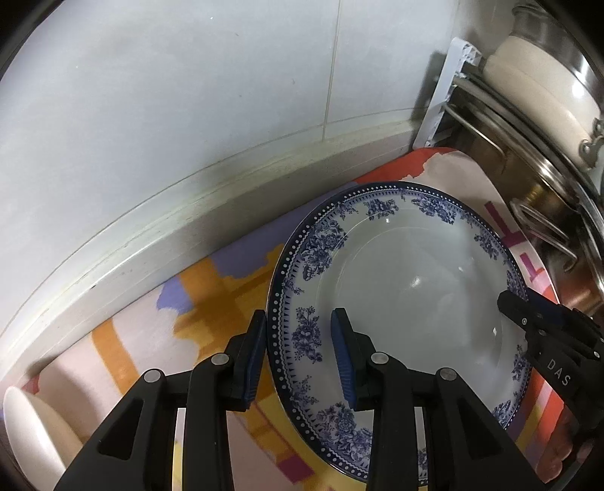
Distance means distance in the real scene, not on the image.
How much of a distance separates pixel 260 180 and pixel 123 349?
0.142 metres

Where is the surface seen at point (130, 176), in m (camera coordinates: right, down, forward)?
(-0.084, -0.040, 0.088)

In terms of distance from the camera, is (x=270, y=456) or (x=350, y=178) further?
(x=350, y=178)

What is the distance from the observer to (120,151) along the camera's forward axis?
0.075m

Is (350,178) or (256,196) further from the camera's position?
(350,178)

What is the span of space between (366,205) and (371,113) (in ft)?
0.292

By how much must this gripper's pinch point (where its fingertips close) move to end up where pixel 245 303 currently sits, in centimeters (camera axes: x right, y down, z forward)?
(-3.2, -0.6, 0.5)

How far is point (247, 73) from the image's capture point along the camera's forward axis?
8.6 centimetres

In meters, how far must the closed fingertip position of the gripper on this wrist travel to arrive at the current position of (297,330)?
0.017

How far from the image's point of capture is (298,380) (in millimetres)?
100

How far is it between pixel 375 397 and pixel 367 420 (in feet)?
0.162

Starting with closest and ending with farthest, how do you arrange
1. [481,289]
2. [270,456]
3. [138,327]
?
[270,456] < [138,327] < [481,289]

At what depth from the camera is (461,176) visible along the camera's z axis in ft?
0.578

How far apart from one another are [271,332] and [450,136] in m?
0.251

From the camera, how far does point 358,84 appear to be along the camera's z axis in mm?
132

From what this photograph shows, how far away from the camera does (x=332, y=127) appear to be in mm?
154

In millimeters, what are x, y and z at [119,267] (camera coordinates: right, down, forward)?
(-103, 6, 104)

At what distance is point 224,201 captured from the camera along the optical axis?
12.9 centimetres

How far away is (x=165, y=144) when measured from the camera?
9.0 cm

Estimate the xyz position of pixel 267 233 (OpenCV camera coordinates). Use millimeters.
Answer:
(-21, -15, 154)

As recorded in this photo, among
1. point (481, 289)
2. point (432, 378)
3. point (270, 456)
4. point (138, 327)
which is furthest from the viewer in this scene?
point (481, 289)

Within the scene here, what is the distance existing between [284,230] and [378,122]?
13.6 centimetres

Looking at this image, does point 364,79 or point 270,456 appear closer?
point 270,456

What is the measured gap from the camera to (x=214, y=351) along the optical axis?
0.398ft

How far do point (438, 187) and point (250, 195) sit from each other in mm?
185

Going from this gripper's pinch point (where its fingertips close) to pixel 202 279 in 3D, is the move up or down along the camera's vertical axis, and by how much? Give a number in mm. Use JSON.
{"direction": "up", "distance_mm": 21}

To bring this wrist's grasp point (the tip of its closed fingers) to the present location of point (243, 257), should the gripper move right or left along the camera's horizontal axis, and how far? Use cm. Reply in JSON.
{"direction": "left", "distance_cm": 3.5}
